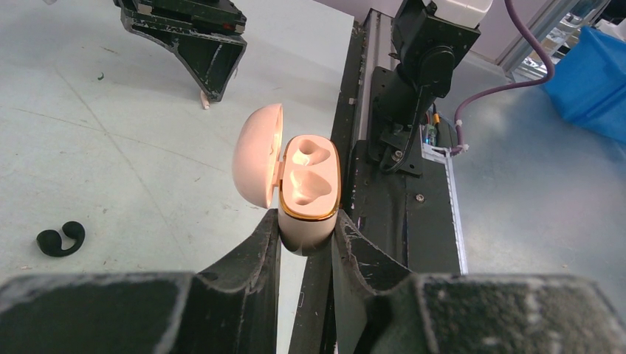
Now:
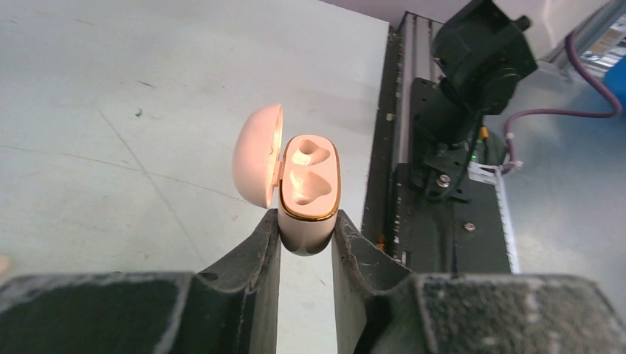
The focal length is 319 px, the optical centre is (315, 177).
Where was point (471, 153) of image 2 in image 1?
[424, 136]
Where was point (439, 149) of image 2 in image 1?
[395, 129]
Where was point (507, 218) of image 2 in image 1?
[454, 193]
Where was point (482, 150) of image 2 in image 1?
[434, 135]
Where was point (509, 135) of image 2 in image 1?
[458, 122]
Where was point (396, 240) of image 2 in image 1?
[353, 207]
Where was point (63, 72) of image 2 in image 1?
[17, 30]
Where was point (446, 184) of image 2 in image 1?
[400, 158]
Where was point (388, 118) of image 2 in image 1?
[350, 102]
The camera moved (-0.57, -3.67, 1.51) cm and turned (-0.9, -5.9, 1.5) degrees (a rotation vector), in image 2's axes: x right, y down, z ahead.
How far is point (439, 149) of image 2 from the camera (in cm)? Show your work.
Same point in image 1: (395, 129)
Lens distortion: small
Corrected for the turn = (395, 129) rotated by (0.9, 5.9, -1.5) degrees = (430, 120)
Disparity in y = 120 - 149 = -29 px
Pixels from centre = 120 - 177 = -57 px
Depth = (focal length * move down - pixels from centre * move ahead) / disparity = (319 * (-3.67) - (-57) * 1.51) / (-29) = (-1170.73 - (-86.07)) / (-29) = -1084.66 / (-29) = 37.4 cm
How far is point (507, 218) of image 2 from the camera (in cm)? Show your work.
Same point in image 1: (454, 193)
Lens distortion: small
Corrected for the turn = (454, 193) rotated by (0.9, 5.9, -1.5) degrees = (495, 184)
Disparity in y = 184 - 218 = -34 px
Pixels from centre = 184 - 177 = 7 px
Depth = (focal length * move down - pixels from centre * move ahead) / disparity = (319 * (-3.67) - 7 * 1.51) / (-34) = (-1170.73 - 10.57) / (-34) = -1181.3 / (-34) = 34.7 cm
